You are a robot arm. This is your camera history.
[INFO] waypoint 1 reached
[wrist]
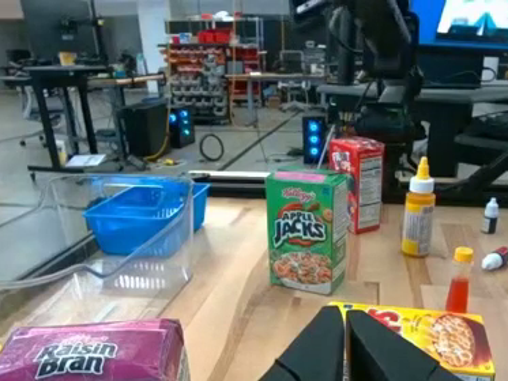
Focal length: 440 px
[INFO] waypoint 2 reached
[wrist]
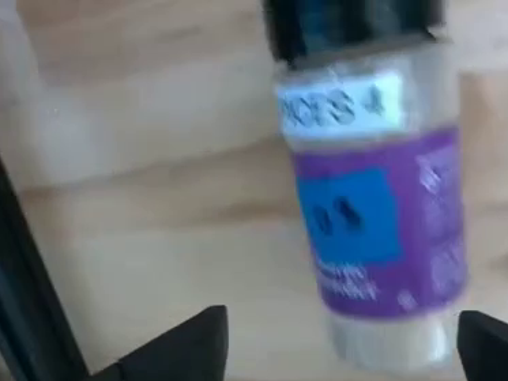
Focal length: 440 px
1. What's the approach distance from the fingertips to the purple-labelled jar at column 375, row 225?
It's 0.8 cm.
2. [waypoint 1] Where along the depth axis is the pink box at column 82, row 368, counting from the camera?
Roughly 17.8 cm from the viewpoint.
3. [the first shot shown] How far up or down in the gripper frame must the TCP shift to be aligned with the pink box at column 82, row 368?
Target offset 5.1 cm down.
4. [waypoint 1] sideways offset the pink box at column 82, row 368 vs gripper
Around 10.0 cm to the left.
